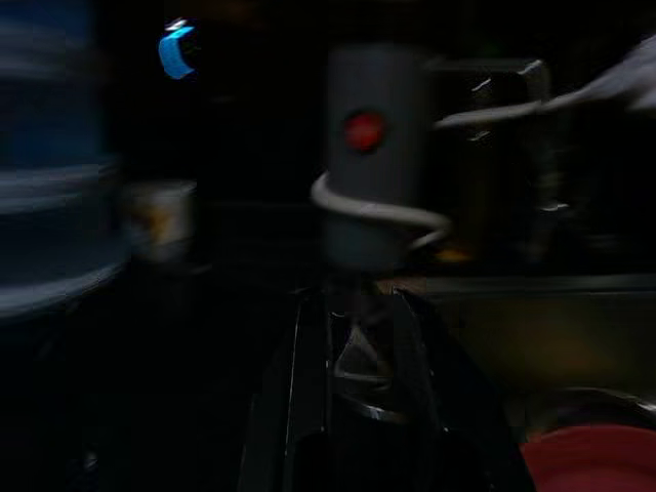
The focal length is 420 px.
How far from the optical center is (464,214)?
1.686 ft

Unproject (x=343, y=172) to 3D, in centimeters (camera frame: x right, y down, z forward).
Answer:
(1.7, -7.2, 45.1)

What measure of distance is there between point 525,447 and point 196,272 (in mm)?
348

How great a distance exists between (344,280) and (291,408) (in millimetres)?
395

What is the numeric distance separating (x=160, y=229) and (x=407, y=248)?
0.28 m

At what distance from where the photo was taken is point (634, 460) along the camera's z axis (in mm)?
302

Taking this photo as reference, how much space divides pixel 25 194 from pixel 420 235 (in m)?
0.40

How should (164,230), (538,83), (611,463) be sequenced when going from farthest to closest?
(164,230), (538,83), (611,463)

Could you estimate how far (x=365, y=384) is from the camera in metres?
0.08

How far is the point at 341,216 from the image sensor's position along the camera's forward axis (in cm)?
46.7

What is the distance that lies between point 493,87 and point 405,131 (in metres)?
0.13

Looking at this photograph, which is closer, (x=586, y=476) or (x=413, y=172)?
(x=586, y=476)

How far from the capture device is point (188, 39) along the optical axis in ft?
1.63

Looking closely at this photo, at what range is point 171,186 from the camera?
492 millimetres

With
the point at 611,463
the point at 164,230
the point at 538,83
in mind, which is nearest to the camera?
the point at 611,463

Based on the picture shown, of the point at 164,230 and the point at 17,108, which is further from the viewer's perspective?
the point at 164,230

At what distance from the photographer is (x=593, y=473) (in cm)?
30.7

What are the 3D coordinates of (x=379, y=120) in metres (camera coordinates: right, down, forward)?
(0.053, -0.120, 0.422)

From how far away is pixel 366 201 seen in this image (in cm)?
45.0

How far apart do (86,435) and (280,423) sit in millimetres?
219

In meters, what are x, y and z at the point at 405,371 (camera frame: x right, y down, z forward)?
(0.015, 0.025, 0.078)

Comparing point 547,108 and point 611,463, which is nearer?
point 611,463

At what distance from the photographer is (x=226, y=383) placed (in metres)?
0.28
